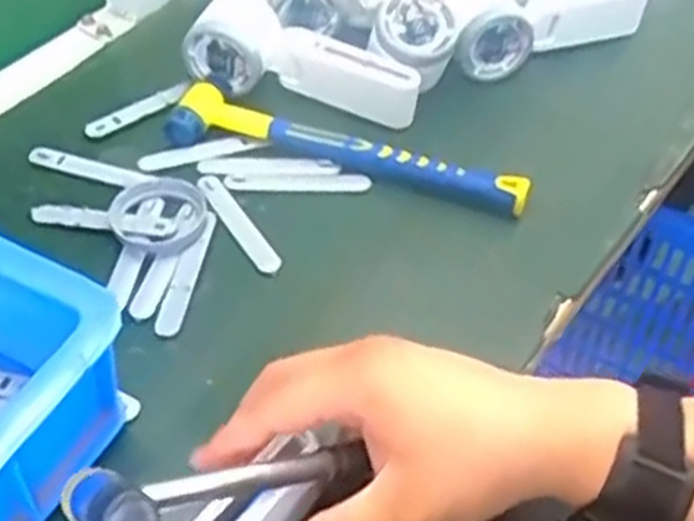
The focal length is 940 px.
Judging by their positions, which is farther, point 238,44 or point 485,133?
point 485,133

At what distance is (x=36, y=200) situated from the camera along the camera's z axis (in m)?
0.60

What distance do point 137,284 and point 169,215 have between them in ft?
0.19

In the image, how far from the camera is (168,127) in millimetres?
635

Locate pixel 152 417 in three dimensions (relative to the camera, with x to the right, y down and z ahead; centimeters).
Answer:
(-10.4, 8.4, 50.0)

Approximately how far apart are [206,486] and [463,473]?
11.0cm

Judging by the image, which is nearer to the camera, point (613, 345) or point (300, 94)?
point (300, 94)

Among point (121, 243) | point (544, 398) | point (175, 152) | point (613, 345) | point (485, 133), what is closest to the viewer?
point (544, 398)

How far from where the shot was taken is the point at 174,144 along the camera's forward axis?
639mm

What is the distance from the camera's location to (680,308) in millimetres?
1151

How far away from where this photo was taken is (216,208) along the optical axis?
59.4 centimetres

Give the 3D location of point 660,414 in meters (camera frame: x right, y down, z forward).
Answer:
(0.138, 0.067, 0.413)

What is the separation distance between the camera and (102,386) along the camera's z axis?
459 mm

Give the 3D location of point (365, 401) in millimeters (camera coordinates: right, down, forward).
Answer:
(8, 62, 410)

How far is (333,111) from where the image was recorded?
26.22 inches

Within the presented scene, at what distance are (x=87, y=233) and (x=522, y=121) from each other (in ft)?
1.12

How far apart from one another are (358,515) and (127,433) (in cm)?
14.7

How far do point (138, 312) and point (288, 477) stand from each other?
6.73 inches

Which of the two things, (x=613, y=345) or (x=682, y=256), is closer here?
(x=682, y=256)

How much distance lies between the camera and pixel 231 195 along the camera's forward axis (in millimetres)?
613

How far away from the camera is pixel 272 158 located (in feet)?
2.09

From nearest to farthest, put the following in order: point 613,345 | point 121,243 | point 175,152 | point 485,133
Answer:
point 121,243, point 175,152, point 485,133, point 613,345

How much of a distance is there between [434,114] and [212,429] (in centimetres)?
30.4
